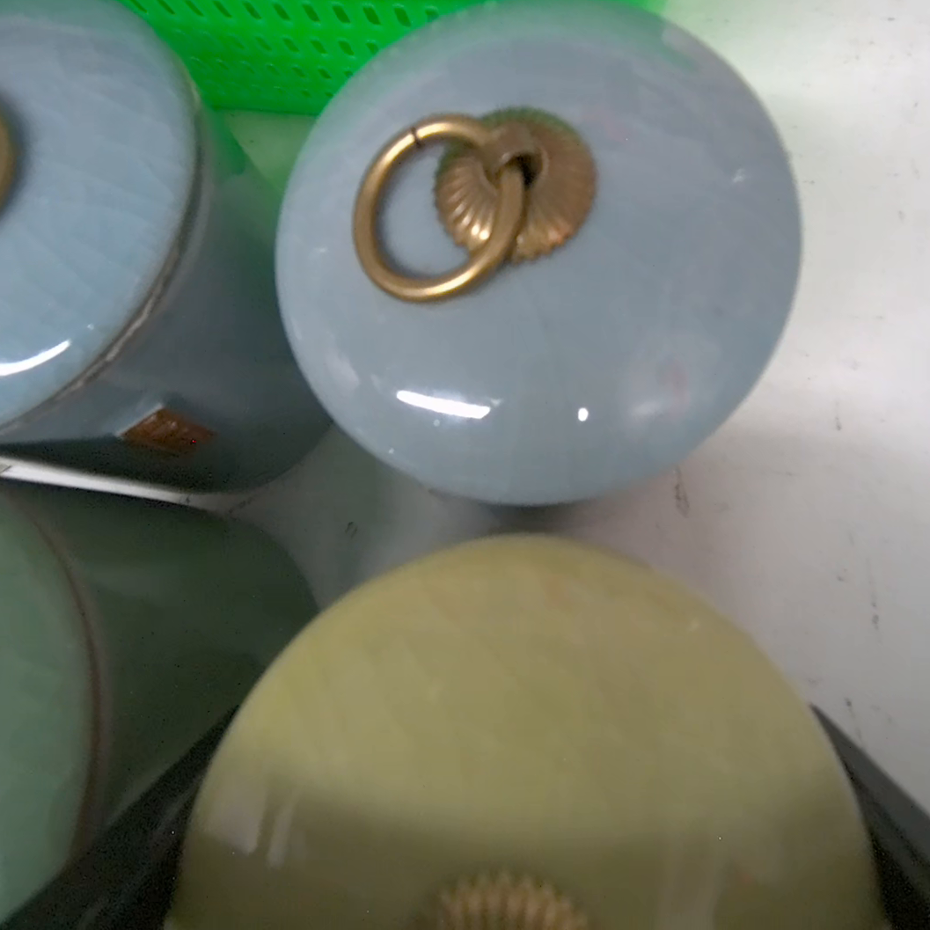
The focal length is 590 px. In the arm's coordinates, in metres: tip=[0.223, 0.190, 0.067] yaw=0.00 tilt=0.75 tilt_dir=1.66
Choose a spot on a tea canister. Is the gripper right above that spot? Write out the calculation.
Tea canister: pixel (530, 696)
Going straight down, the gripper lands at: (520, 735)
Offset right in the picture ~ 0.004 m
Offset up in the picture ~ 0.011 m
Picture right, in the arm's axes = (cos(yaw), sin(yaw)) = (cos(0.00), sin(0.00)) = (1.000, 0.000)
Picture up, in the arm's axes = (-sin(yaw), cos(yaw)) = (0.000, 1.000)
Move = offset right * picture right + offset up * picture up = 0.004 * (1.000, 0.000) + 0.011 * (0.000, 1.000) = (0.004, 0.011) m
Goal = tip + move = (0.223, 0.190) + (0.004, 0.011) = (0.227, 0.201) m
Length of the move = sqrt(0.004**2 + 0.011**2) = 0.012 m
Lined up (within 0.02 m)? 0.012 < 0.02, so yes
